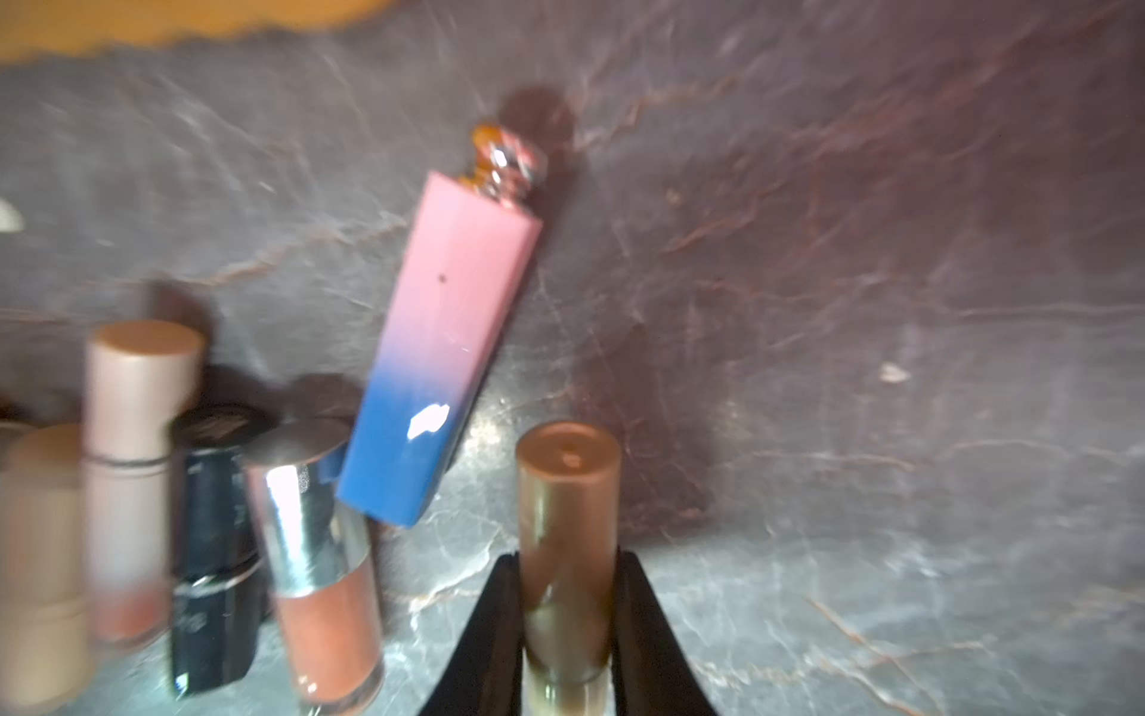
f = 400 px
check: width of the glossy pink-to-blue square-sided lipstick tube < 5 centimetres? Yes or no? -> Yes.
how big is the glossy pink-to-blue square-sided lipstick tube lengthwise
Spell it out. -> Eight centimetres.
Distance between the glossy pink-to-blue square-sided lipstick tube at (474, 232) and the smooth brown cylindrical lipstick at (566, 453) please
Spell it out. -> Four centimetres.
